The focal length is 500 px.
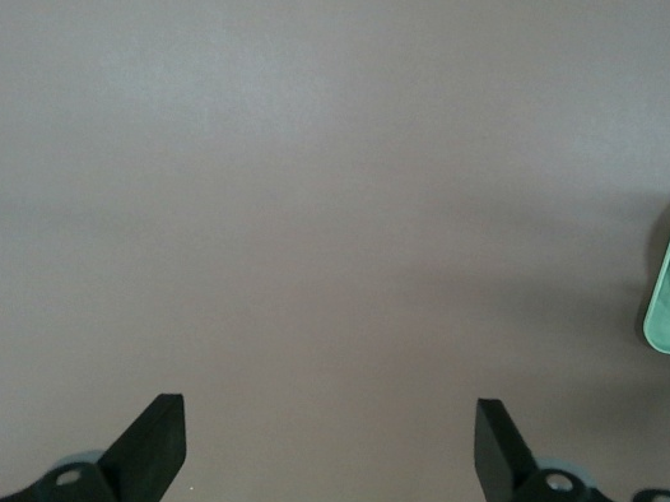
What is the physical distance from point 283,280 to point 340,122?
0.658 ft

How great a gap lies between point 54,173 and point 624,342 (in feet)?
2.37

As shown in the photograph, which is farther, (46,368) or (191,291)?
(46,368)

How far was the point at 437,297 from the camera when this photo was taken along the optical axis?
23.39 inches

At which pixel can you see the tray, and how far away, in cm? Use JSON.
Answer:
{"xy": [664, 325], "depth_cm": 57.1}

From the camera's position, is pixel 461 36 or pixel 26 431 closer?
pixel 461 36

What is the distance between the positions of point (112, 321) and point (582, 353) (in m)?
0.59

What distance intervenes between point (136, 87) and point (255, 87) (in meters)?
0.14

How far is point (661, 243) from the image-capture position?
21.87 inches

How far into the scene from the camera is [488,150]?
0.55 metres

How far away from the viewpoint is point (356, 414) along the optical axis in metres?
0.64

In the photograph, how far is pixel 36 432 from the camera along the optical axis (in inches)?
26.99

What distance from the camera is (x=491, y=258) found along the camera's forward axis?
1.896ft

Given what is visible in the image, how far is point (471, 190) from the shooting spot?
1.847 ft

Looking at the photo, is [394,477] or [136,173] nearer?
[136,173]

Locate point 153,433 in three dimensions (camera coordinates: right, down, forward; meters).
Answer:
(-0.048, 0.049, 0.135)

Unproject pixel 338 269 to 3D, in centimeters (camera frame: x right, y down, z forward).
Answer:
(0.4, 2.2, 59.8)

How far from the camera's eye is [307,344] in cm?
62.3
